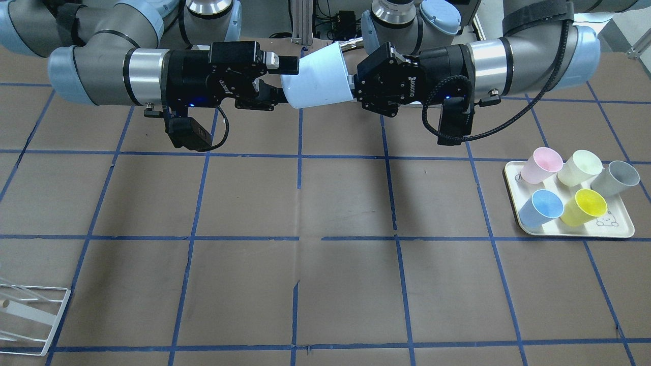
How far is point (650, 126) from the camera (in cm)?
108.1
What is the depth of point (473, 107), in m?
0.42
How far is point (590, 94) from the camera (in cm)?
114.3
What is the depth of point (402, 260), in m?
0.84
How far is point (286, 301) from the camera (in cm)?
77.5
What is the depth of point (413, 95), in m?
0.50
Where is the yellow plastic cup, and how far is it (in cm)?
(586, 205), 88.3 cm
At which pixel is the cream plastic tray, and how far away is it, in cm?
(551, 206), 87.0 cm
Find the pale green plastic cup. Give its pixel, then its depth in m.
(583, 164), 0.940 m
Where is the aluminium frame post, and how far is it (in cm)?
(302, 10), 109.2 cm
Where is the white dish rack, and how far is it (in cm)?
(11, 307), 61.9 cm
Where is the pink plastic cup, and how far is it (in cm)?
(544, 162), 94.1 cm
